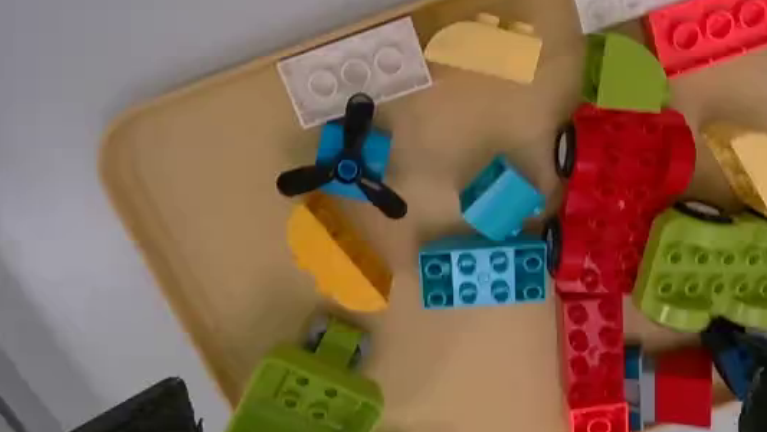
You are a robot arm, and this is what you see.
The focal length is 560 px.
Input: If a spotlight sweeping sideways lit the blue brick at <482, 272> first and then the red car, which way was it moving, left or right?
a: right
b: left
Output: a
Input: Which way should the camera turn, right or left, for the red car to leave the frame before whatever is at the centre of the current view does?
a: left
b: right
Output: a
